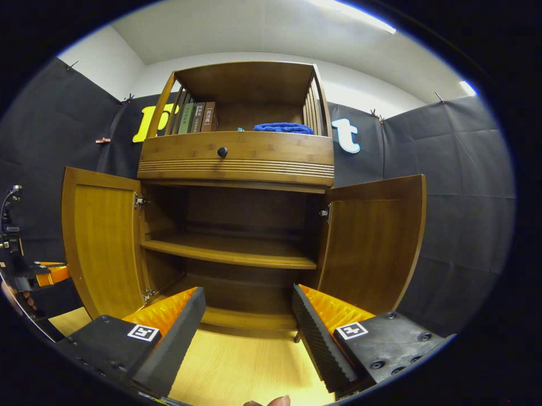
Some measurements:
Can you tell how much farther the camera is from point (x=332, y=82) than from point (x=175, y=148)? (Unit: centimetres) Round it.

66 cm.

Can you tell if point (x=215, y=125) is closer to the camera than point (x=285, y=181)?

no

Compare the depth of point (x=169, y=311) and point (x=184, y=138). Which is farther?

Point (x=184, y=138), by depth.

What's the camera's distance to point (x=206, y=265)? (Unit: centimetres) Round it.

80 cm, roughly.

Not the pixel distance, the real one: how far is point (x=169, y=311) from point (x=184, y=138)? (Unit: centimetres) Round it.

About 47 cm apart.

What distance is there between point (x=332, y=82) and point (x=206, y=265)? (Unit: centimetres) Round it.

Just about 169 cm.

